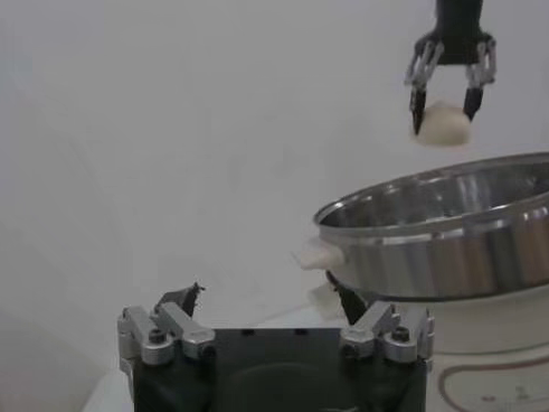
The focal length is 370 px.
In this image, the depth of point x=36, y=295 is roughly 62.7 cm.
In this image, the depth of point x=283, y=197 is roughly 70.7 cm.
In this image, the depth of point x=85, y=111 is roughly 60.8 cm.
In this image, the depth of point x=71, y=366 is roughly 65.7 cm.
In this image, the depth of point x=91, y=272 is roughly 64.5 cm.
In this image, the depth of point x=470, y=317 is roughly 31.1 cm.
